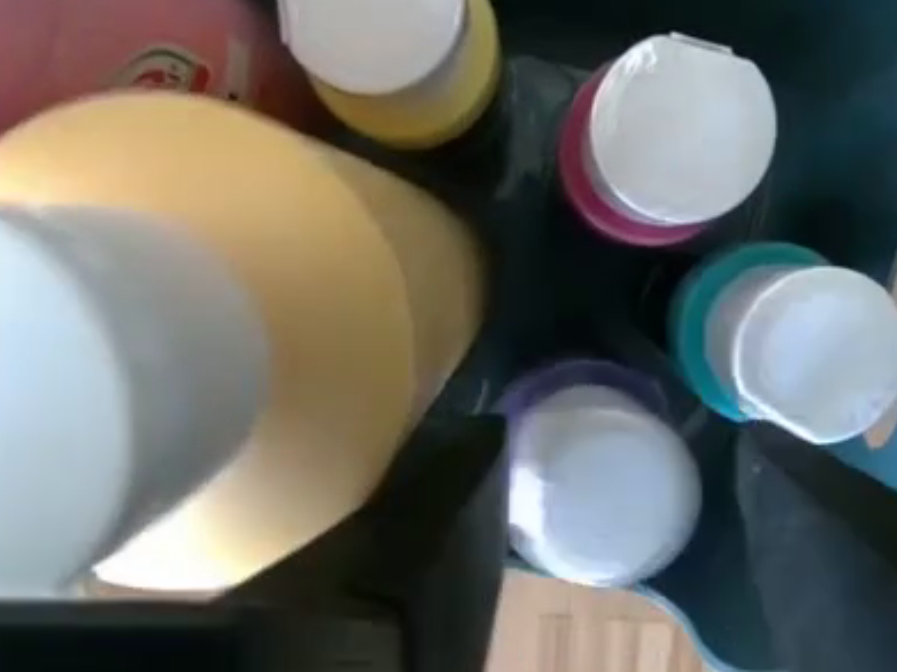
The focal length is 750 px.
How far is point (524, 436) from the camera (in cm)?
11.4
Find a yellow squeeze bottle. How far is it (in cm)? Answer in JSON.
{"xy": [166, 310], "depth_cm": 5.0}
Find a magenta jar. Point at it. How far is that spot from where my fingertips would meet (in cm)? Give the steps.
Where the fingertips would meet: pixel (628, 466), depth: about 11.0 cm
Magenta jar: pixel (675, 129), depth: about 10.6 cm
Ahead = object depth - fingertip depth = 10.6 - 11.0 = -0.4 cm
Right of the fingertips: about 0.6 cm
Down from the fingertips: about -4.9 cm
Distance = sqrt(ahead^2 + right^2 + down^2) = sqrt((-0.4)^2 + 0.6^2 + (-4.9)^2) = 5.0 cm
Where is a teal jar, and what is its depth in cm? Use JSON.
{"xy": [808, 354], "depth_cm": 11.1}
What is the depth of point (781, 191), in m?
0.199
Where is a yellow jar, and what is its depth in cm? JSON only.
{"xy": [372, 10], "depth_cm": 10.3}
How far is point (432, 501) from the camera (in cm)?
7.7
